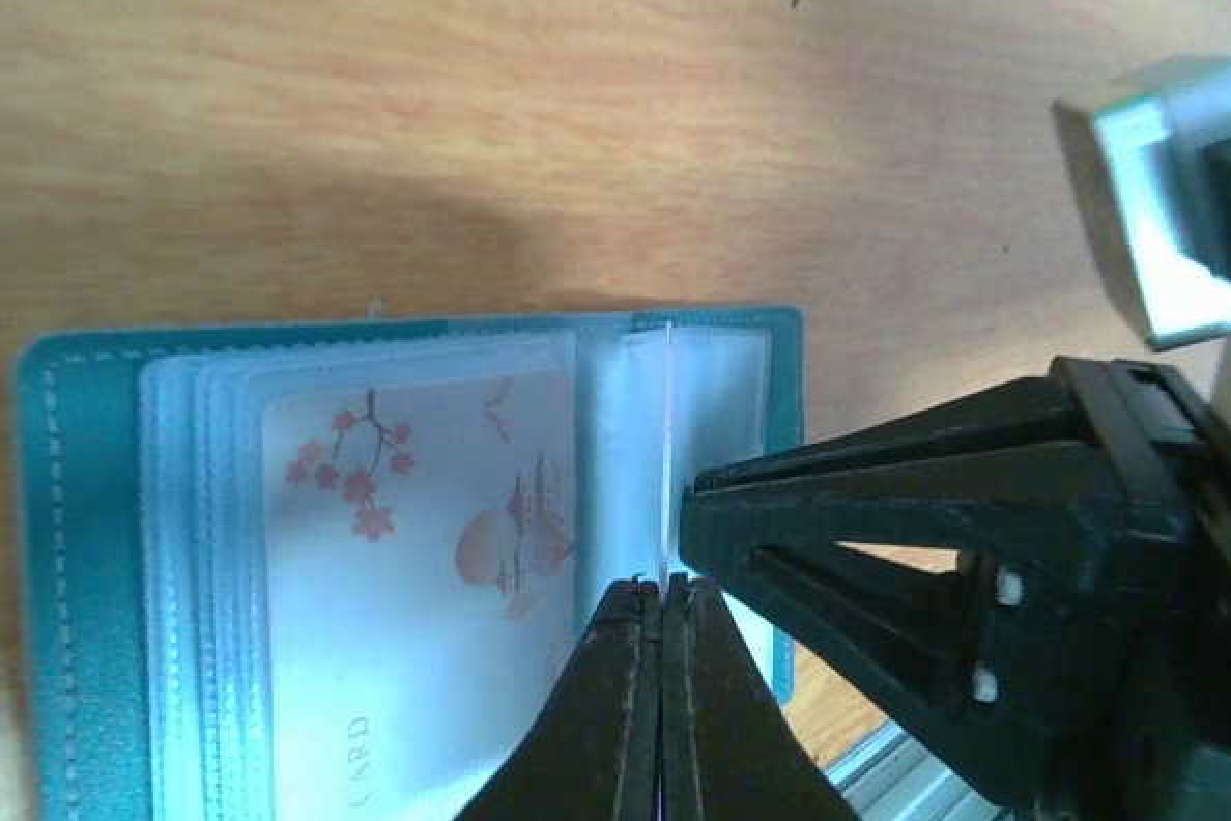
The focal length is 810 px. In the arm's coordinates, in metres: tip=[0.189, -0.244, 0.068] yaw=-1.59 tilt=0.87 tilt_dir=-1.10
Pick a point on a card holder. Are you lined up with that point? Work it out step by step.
Card holder: pixel (131, 612)
Going straight down, the gripper lands at: (456, 537)
Offset right in the picture ≈ -0.043 m
Offset up in the picture ≈ -0.003 m
Picture right, in the arm's axes = (cos(yaw), sin(yaw)) = (cos(-1.59), sin(-1.59)) = (-0.019, -1.000)
Picture up, in the arm's axes = (-sin(yaw), cos(yaw)) = (1.000, -0.019)
Move = offset right * picture right + offset up * picture up = -0.043 * (-0.019, -1.000) + (-0.003) * (1.000, -0.019) = (-0.002, 0.043) m
New position = tip + move = (0.189, -0.244) + (-0.002, 0.043) = (0.187, -0.201) m
Distance to move = sqrt((-0.002)^2 + 0.043^2) = 0.043 m
Lined up (within 0.02 m)? 0.043 >= 0.02, so no
